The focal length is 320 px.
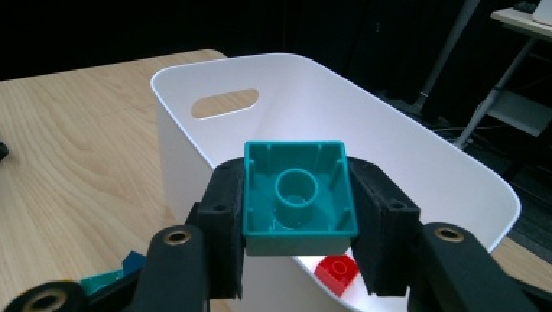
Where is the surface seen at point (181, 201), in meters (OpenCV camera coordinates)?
(-0.083, 0.040, 0.274)

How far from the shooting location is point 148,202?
1.110 ft

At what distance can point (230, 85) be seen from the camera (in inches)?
12.64

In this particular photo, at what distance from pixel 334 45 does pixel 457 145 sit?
2.921ft

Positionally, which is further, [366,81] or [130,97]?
[366,81]

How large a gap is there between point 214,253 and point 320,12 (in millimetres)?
1569

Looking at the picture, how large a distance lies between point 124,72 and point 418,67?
188.8 cm

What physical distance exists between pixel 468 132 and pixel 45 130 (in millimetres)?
1877

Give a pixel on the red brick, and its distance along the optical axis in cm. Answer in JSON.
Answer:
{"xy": [335, 267], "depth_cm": 29.3}

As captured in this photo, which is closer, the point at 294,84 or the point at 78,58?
the point at 294,84

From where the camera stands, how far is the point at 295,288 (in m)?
0.15

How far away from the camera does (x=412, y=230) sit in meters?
0.07

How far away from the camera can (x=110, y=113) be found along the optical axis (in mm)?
447

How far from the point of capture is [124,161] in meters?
0.38

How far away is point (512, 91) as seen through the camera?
1.61 metres

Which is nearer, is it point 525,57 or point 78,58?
point 78,58

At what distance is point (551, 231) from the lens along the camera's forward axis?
55.45 inches

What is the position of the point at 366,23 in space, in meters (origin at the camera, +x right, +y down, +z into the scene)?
(0.429, -0.630, 1.511)
